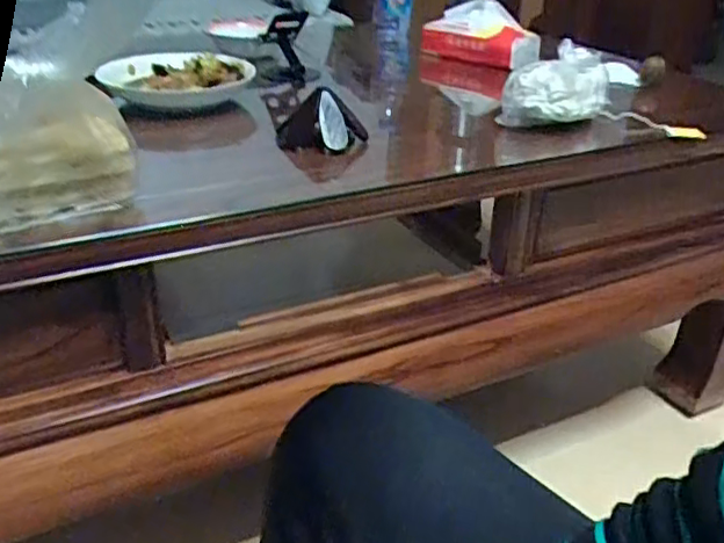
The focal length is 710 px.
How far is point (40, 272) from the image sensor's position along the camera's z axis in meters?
0.599

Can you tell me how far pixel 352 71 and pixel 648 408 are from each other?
1.437 m

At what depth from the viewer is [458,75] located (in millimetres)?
1180

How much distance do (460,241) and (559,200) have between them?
0.537ft

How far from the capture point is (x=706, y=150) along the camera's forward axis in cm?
92.4

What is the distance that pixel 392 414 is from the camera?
446mm

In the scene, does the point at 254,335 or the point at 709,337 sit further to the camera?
the point at 709,337

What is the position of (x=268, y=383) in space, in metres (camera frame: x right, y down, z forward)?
(-0.099, 0.119, 0.754)

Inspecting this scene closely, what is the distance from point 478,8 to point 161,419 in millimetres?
775

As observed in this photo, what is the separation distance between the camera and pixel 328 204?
26.62 inches

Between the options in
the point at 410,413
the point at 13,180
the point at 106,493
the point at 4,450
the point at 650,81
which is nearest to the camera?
the point at 410,413

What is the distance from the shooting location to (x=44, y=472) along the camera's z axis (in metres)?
0.674

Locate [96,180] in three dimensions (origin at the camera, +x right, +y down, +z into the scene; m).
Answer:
(-0.228, -0.078, 0.610)

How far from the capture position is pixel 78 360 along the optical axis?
0.650 meters

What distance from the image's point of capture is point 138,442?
0.710 m

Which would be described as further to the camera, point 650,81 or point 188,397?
point 650,81

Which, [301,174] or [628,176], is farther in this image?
[628,176]

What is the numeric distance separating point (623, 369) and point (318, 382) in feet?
2.253

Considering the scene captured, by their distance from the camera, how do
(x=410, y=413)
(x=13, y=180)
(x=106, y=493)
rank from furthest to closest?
(x=106, y=493), (x=13, y=180), (x=410, y=413)

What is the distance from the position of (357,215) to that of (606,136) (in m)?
0.393

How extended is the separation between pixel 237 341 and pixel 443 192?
0.876 ft

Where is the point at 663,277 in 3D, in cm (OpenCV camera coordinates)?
(43.3, 0.9, 101.8)

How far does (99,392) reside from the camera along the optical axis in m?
0.670
